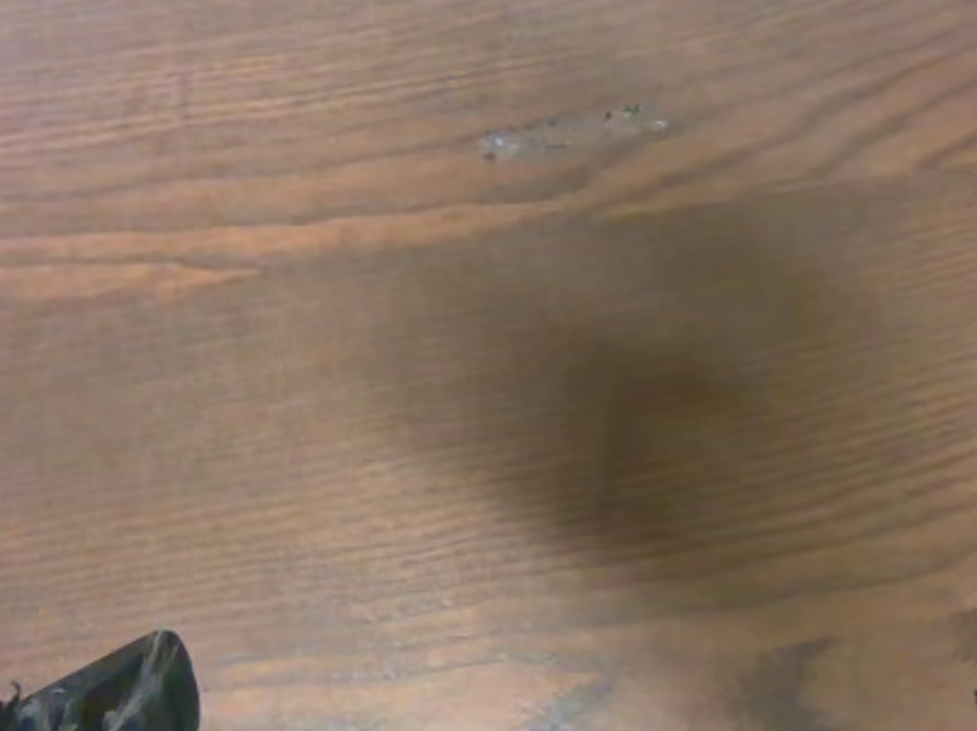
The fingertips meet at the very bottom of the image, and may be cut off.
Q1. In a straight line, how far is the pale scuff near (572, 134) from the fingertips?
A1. 0.297 m

